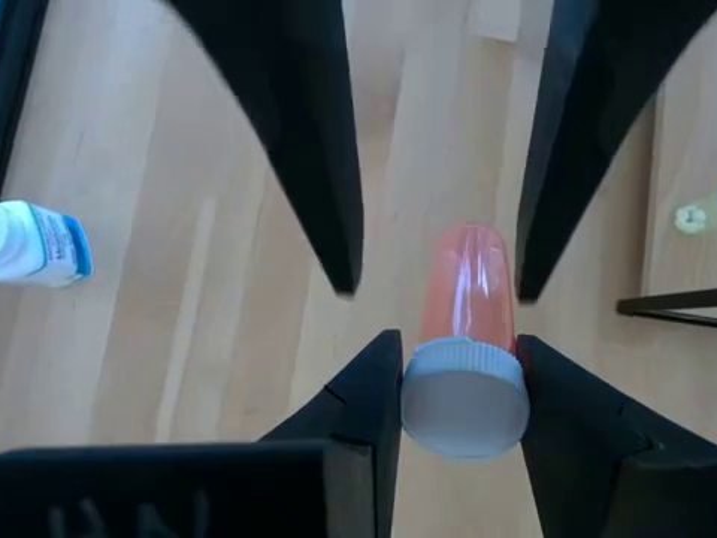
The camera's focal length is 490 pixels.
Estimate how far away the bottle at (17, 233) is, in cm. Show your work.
Real span ~ 5.0 cm
Opposite edges: (13, 281), (20, 202)
Span in the image = sqrt((20 - 13)**2 + (281 - 202)**2) = 79 px
Distance = focal length * real span / span in the image = 490 * 5.0 / 79 = 31.0 cm
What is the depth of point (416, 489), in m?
0.363
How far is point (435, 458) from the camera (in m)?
0.368
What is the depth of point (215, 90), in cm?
38.7
